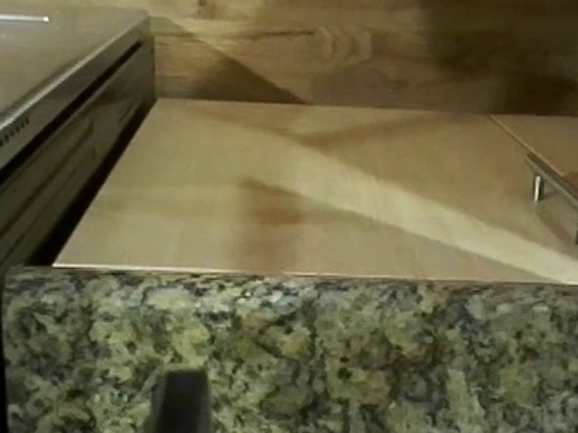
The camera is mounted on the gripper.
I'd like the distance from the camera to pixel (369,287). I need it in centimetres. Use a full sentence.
From the lens, pixel (369,287) is about 51.3 centimetres away.
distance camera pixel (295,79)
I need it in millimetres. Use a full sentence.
Pixel (295,79) appears at a camera distance of 1322 millimetres.
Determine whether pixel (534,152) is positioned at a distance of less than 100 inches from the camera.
yes
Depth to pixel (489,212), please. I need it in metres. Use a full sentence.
From where the picture was taken, pixel (489,212) is about 0.786 metres away.
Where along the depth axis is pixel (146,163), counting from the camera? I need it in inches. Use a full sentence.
The camera is separated from pixel (146,163) by 35.9 inches.
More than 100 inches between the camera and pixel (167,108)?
no
